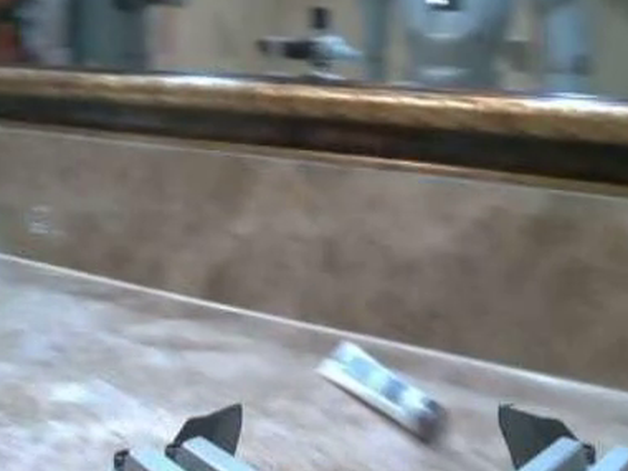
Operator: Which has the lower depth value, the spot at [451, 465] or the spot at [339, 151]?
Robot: The spot at [451, 465]
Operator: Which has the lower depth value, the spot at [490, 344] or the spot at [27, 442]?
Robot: The spot at [27, 442]
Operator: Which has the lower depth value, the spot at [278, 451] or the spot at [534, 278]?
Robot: The spot at [278, 451]
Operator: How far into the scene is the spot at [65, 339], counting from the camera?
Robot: Roughly 49.5 cm
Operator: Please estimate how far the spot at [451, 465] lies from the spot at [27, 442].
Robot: Roughly 27.7 cm
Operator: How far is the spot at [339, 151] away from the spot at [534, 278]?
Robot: Roughly 19.3 cm
